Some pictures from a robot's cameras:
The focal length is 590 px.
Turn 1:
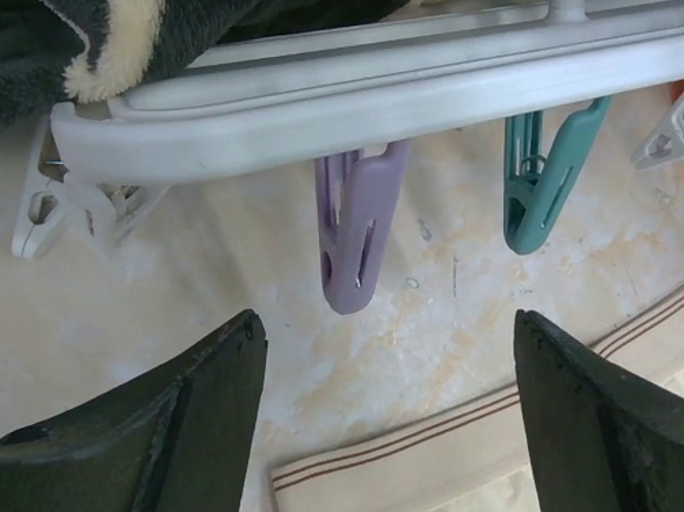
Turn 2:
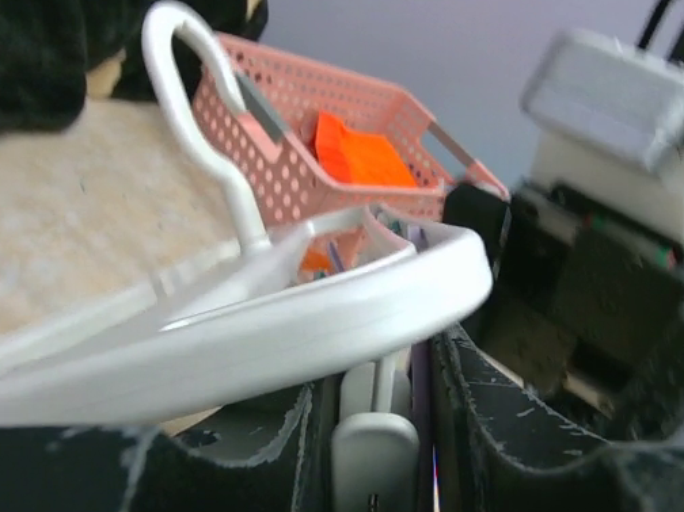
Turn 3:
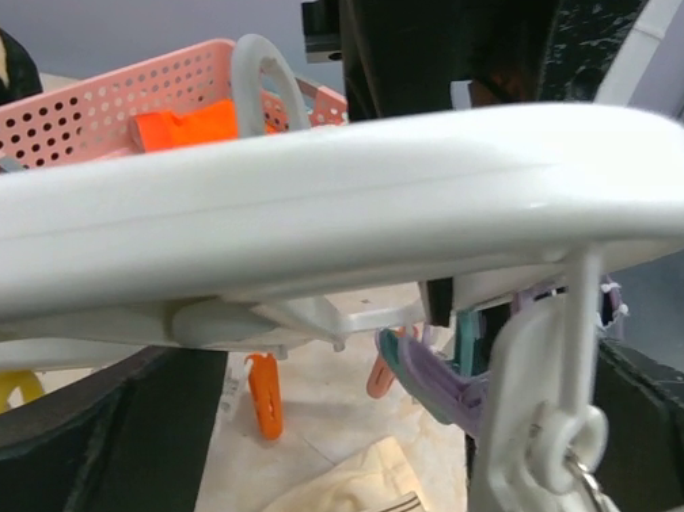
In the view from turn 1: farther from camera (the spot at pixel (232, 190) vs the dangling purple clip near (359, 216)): The spot at pixel (232, 190).
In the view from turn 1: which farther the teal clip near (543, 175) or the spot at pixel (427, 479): The spot at pixel (427, 479).
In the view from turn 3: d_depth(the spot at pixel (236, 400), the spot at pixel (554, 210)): 38 cm.
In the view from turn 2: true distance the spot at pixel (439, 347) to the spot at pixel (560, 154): 10 cm.
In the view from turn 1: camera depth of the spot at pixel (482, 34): 20 cm.
